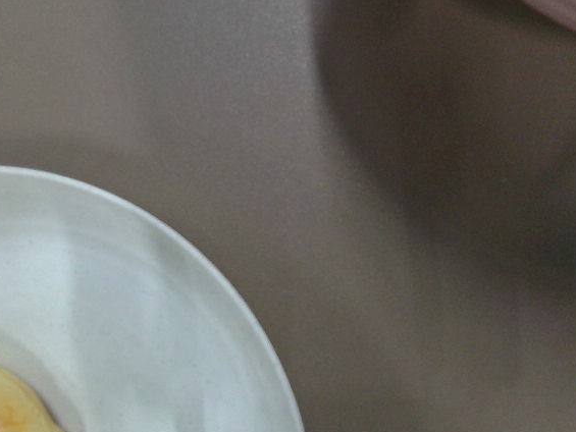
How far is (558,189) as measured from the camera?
0.509ft

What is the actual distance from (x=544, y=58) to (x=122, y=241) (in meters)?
0.150

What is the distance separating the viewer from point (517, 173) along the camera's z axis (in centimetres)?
15.6

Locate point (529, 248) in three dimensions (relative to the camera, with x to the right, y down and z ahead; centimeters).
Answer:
(7.9, 1.1, 15.6)

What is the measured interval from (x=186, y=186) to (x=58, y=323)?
63 millimetres

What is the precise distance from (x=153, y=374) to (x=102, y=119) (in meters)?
0.089

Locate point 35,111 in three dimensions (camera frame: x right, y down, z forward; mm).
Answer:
(-89, -37, 164)

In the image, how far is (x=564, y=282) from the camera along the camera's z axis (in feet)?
0.510

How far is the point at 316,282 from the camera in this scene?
0.160 m

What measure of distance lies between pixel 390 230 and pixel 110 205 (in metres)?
0.091

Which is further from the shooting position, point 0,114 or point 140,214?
point 0,114

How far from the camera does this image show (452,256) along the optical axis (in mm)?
157

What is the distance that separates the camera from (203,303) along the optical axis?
0.149 metres

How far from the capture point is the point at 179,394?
0.157 metres

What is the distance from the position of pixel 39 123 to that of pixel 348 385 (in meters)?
0.140

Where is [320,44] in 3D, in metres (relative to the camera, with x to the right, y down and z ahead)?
(0.011, -0.058, 0.158)

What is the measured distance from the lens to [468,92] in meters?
0.156

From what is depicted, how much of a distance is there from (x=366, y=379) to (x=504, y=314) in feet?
0.165

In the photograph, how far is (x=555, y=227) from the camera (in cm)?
15.5
